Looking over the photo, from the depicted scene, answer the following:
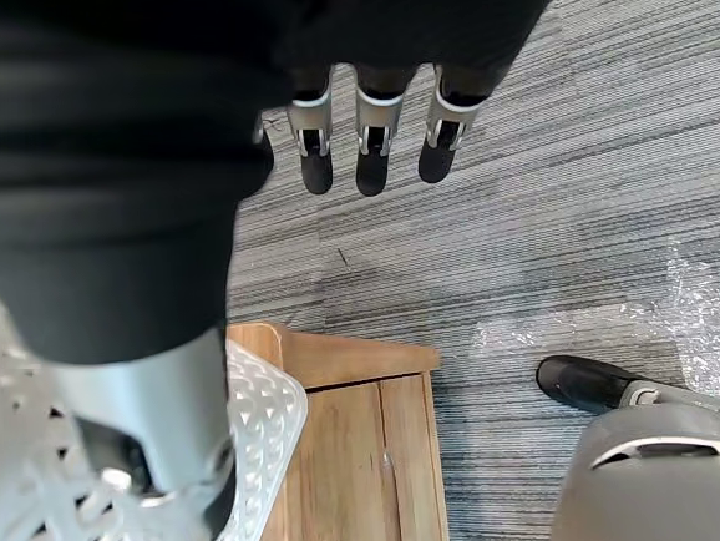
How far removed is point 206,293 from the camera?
2.35 inches

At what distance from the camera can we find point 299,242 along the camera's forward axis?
800 mm

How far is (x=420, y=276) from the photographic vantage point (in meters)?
0.680

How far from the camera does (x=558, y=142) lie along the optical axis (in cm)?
63.4

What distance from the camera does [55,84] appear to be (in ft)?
0.135

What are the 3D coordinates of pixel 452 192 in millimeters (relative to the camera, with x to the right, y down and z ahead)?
(166, -139, 684)

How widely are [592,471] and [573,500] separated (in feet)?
0.064

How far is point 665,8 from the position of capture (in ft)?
2.016

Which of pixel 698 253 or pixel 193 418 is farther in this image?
pixel 698 253

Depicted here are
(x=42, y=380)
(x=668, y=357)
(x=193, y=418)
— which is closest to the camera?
(x=193, y=418)

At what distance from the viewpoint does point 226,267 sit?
64 millimetres

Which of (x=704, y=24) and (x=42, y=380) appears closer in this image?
(x=42, y=380)

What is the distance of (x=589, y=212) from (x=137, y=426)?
2.233 feet

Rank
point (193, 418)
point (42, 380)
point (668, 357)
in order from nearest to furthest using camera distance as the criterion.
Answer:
point (193, 418) < point (42, 380) < point (668, 357)

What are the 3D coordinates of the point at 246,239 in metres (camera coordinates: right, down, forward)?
(-0.263, -0.070, 0.866)

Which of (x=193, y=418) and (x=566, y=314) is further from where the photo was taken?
(x=566, y=314)

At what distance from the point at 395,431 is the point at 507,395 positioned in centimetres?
27.6

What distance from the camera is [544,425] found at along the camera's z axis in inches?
22.78

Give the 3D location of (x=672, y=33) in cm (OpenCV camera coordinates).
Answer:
(49.1, -37.4, 60.4)

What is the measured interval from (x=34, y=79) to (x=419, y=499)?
514mm

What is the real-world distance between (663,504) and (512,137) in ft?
2.080

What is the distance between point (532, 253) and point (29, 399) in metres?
0.642

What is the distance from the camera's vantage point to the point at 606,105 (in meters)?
0.622
